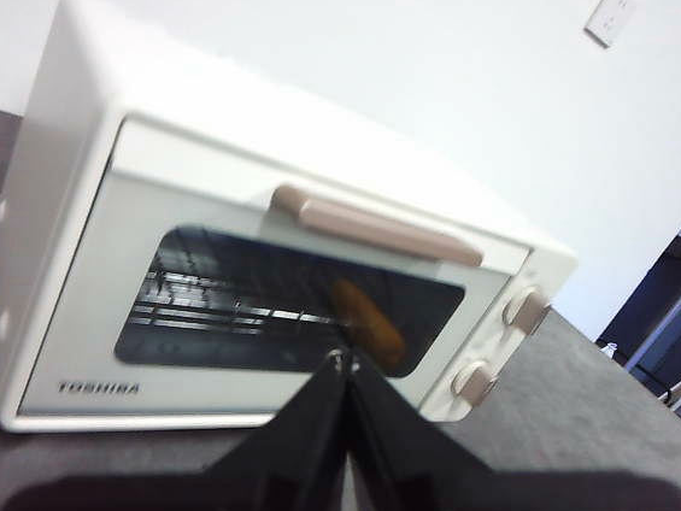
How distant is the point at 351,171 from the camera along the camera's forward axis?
0.29 meters

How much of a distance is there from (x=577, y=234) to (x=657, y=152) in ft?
0.81

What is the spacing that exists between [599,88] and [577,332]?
47.0 cm

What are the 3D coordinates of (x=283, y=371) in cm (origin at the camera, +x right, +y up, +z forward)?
(-3.6, -7.4, 34.9)

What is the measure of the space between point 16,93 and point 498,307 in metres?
0.60

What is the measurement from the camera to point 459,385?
0.45m

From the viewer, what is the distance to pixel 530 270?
0.40m

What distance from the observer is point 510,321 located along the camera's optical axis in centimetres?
42.3

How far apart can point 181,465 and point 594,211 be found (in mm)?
1162

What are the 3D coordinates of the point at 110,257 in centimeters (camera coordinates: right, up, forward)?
(-10.3, -0.1, 24.7)

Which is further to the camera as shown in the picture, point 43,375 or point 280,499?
point 43,375

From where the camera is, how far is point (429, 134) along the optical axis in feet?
3.10

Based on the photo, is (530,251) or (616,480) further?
(530,251)

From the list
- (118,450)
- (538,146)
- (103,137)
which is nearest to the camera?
(103,137)

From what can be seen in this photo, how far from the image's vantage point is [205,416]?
0.34 m

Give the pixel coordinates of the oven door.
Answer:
[277,293]

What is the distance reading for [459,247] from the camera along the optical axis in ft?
1.00

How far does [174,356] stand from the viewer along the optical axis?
11.75 inches
